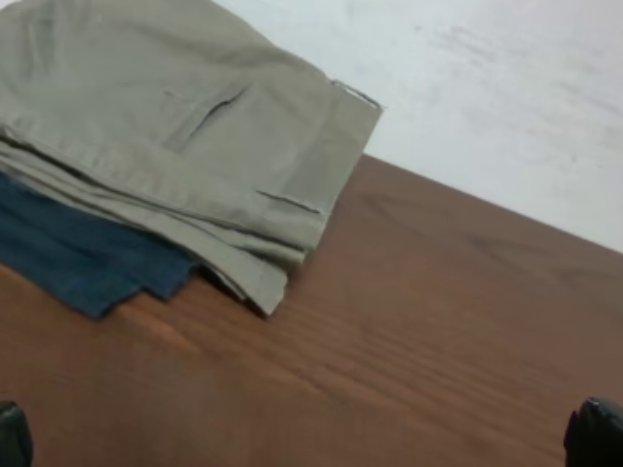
### Along the tool's pointing axis, how far past the tip is the dark cloth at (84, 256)? Answer in metres.
Around 0.208 meters

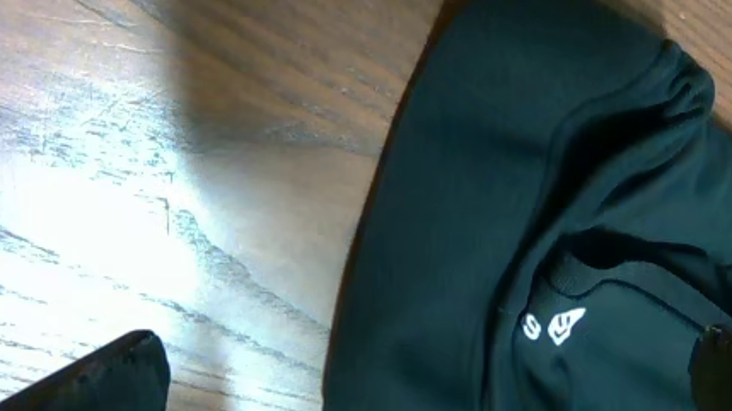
### Along the tool's pointing axis, how far past the tip is the dark cloth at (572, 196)? Answer in metres.
Around 0.118 meters

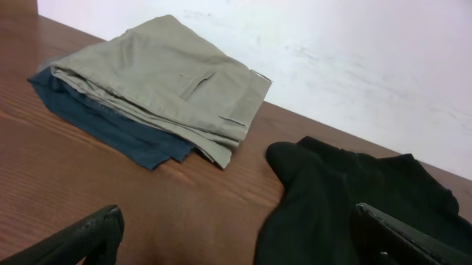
### Along the tool's pointing axis, how far past the tip is the dark cloth at (148, 144)? Answer in metres.
Around 0.208 meters

